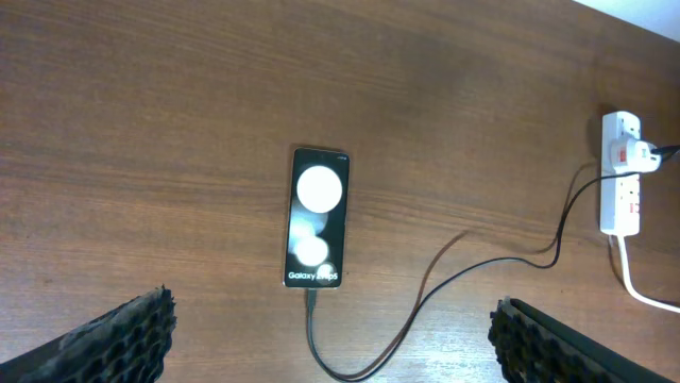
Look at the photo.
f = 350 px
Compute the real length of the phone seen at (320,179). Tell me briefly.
About 6 in.

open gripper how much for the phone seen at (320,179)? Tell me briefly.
The phone seen at (320,179): about 3 in.

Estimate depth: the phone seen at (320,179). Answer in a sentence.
It's 17 in away.

